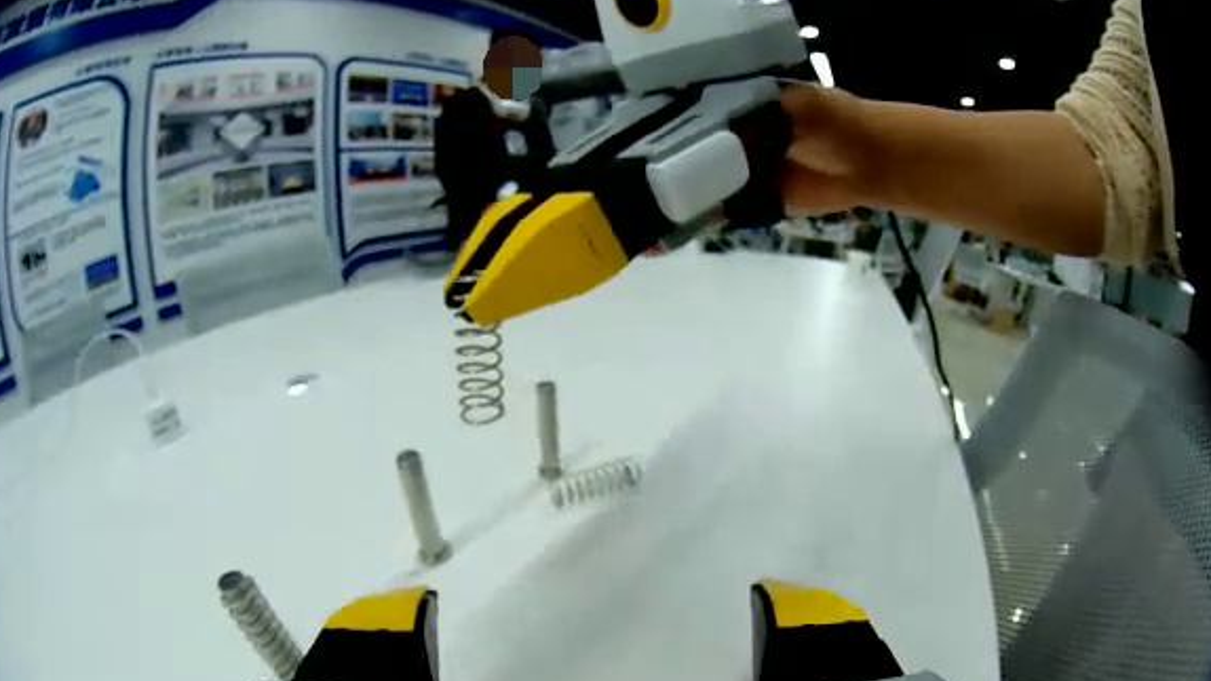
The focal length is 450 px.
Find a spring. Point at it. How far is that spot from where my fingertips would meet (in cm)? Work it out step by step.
Where the fingertips would meet: at (597, 591), depth ≈ 11.6 cm
Spring: at (617, 475), depth ≈ 25.9 cm
Ahead = object depth - fingertip depth = 25.9 - 11.6 = 14.3 cm
Right of the fingertips ≈ 1.5 cm
Down from the fingertips ≈ -0.4 cm
Straight-line distance = √(ahead² + right² + down²) = √(14.3² + 1.5² + (-0.4)²) = 14.4 cm
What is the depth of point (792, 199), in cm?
19.2
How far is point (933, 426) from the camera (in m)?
0.294
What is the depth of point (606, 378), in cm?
40.7
